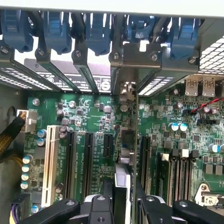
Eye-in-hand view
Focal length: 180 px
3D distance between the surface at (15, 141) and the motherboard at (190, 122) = 19.2 centimetres
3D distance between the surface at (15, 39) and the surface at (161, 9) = 6.9 centimetres
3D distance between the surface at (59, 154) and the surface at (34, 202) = 5.9 centimetres
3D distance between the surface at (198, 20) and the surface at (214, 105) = 14.8 centimetres
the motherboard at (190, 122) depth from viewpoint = 20.7 centimetres
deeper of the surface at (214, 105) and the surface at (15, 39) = The surface at (214, 105)
